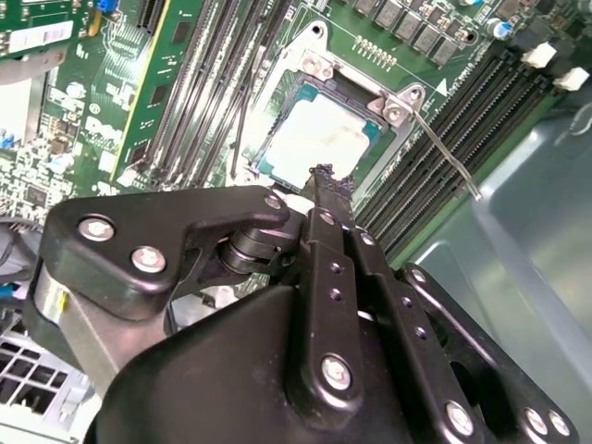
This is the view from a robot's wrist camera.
Operator: Is the surface at (417, 292) farther from the camera than the surface at (548, 240), or is it the other way around?
Robot: the surface at (548, 240)
Operator: Based on this photo, what's the distance between the surface at (417, 292) and the surface at (479, 143)?
Robot: approx. 11.6 cm
Operator: depth from camera for the surface at (479, 143)
Robot: approx. 18.9 cm
Operator: Camera distance of the surface at (462, 134)?
Robot: approx. 18.6 cm
Operator: Tell me the distance from the viewpoint to the surface at (316, 151).
Robot: approx. 18.9 cm
